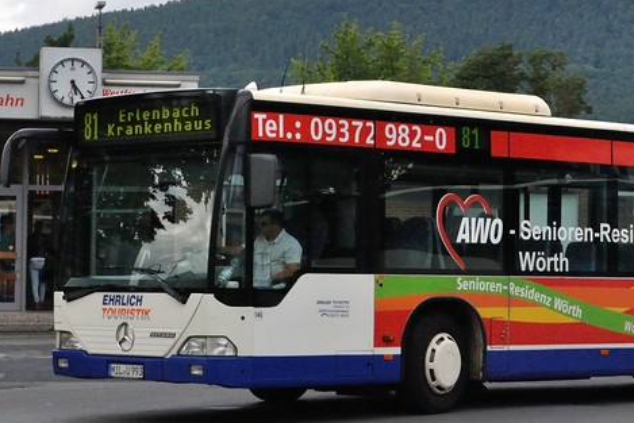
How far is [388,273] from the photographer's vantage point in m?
16.8

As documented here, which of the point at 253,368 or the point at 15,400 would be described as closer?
the point at 253,368

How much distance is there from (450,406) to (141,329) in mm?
3321

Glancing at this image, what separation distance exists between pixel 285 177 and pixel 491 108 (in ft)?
10.6

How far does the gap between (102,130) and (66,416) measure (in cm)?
294

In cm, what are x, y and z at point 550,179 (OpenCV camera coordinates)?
(244, -34, 1845)

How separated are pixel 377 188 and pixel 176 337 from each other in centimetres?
248

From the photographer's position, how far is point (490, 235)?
17.9 m

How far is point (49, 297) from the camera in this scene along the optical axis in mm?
41516

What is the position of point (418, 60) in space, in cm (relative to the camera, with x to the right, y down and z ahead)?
(454, -680, 7953)

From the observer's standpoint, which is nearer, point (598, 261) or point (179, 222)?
point (179, 222)

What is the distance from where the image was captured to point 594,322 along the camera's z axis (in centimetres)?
1881

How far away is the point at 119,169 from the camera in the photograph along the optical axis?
16.6 m

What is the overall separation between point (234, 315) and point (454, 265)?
280 centimetres

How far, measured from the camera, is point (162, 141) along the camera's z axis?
16245 millimetres

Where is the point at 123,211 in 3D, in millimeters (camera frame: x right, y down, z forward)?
(-1759, -3, 16396)

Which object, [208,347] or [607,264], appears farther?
[607,264]

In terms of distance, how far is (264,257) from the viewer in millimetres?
15911

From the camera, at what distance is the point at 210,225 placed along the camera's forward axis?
15.8 m

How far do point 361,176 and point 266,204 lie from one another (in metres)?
1.66

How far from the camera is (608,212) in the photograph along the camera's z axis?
19059 mm
